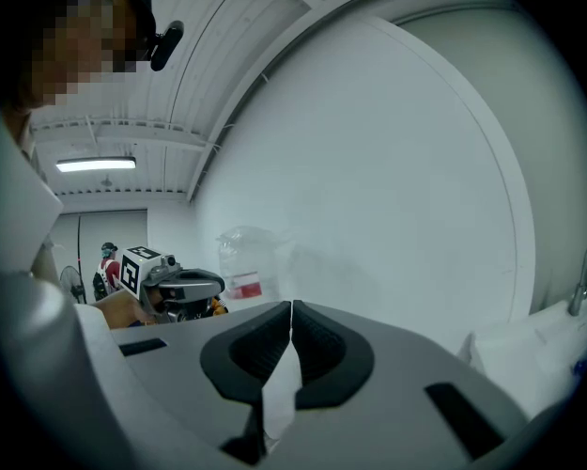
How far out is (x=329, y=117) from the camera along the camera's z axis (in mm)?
584

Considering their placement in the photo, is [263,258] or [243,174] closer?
[263,258]

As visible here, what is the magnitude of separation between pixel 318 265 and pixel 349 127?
673 mm

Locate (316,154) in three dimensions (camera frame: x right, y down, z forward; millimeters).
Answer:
(119, -410, 658)

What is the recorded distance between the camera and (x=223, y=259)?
0.583 metres

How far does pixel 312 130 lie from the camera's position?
0.663m

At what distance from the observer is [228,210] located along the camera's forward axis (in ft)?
4.786

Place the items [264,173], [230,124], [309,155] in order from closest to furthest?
[309,155] < [264,173] < [230,124]

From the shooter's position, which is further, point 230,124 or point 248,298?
point 230,124

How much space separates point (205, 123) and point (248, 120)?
32.93 inches

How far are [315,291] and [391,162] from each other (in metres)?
0.683

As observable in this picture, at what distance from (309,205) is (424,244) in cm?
52.8

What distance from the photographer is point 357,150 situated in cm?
51.6

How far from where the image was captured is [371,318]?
1.665 ft

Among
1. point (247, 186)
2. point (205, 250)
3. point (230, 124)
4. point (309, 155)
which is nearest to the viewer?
point (309, 155)

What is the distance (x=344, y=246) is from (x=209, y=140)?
6.824 ft

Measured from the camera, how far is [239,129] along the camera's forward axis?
50.98 inches

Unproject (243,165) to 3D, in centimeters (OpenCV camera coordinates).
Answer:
(-46.3, -63.9, 119.6)

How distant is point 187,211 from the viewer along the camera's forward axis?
116.08 inches

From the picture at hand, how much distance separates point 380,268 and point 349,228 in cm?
20.1

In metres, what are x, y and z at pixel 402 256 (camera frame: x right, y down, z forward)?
(0.389, 0.078, 0.431)

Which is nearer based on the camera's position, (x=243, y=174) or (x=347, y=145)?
(x=347, y=145)

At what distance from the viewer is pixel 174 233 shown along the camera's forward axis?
2627 millimetres
